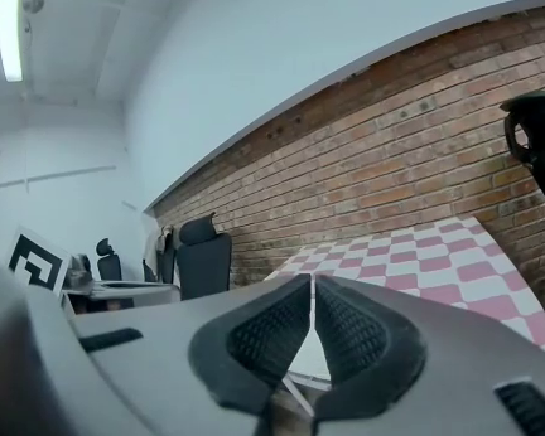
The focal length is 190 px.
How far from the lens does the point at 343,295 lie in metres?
0.084

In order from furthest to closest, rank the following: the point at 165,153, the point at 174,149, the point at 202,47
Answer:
the point at 165,153 > the point at 174,149 > the point at 202,47

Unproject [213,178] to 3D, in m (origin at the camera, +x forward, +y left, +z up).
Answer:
(1.375, 0.431, 0.277)

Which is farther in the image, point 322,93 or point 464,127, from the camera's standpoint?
point 322,93

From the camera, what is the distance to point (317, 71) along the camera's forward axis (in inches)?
22.37

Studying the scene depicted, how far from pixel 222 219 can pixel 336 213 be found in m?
0.894

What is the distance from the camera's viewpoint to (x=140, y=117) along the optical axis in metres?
1.842

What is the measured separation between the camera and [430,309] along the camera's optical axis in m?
0.059

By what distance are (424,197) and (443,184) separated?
3.44 inches

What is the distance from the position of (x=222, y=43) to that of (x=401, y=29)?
952mm

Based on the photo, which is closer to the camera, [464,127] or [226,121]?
[464,127]

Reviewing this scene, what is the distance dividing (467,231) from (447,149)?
0.994 ft

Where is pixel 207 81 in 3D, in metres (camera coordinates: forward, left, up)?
(0.974, 0.432, 0.798)

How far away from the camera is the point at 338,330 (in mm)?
85

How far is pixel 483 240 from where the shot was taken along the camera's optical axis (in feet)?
1.105

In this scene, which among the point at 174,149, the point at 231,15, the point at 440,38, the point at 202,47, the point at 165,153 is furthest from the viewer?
the point at 165,153

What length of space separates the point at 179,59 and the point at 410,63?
1.562m

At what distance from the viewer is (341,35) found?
462mm

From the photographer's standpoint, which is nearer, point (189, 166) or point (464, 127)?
point (464, 127)

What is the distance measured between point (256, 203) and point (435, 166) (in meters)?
0.940

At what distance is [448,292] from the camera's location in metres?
0.291

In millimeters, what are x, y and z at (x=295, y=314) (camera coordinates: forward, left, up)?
(98, -11, -51)

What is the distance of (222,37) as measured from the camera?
0.808 m
